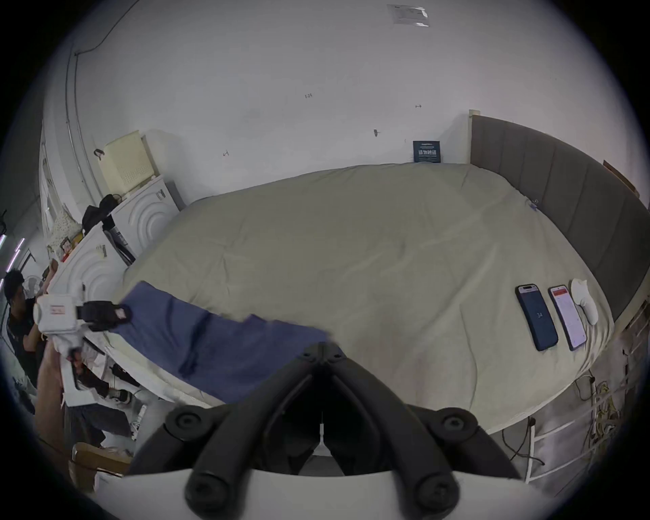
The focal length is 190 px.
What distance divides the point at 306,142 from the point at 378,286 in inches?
39.80

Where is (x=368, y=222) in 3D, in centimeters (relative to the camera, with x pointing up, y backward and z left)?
(10.8, -53.4, -12.3)

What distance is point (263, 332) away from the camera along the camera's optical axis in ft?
1.077

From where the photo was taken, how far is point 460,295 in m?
0.306

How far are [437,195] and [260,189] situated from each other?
92.0 cm

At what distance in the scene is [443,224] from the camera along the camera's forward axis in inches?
18.07

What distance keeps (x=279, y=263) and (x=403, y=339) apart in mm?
336

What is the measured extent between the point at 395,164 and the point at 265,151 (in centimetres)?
79.6

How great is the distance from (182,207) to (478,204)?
203.4 centimetres

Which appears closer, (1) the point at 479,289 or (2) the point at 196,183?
(1) the point at 479,289

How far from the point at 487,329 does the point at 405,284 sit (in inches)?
7.31

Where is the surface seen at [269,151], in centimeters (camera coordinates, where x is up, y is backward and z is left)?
(68.5, -106.0, 35.2)

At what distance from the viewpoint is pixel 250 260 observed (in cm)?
50.9

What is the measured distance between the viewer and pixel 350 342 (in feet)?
0.980

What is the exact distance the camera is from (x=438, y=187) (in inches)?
24.58

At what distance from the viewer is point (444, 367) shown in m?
0.230

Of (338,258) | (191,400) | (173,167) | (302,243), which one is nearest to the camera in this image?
(191,400)

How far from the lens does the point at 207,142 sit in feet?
3.318

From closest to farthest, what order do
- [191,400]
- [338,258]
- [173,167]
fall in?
[191,400], [338,258], [173,167]

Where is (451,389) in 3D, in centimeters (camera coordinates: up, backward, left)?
(-19.0, -20.1, -18.5)

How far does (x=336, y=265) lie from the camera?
1.427ft

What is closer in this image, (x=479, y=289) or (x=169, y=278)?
(x=479, y=289)

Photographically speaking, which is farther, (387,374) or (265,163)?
(265,163)
